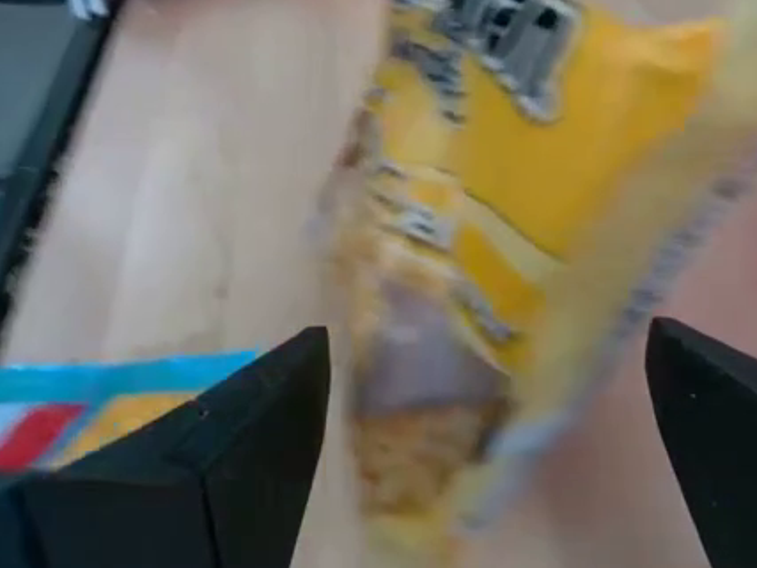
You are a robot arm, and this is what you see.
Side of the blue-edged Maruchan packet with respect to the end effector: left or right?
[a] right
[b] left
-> b
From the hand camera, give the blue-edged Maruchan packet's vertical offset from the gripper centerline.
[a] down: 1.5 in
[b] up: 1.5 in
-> a
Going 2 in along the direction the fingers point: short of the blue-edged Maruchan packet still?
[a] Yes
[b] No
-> b
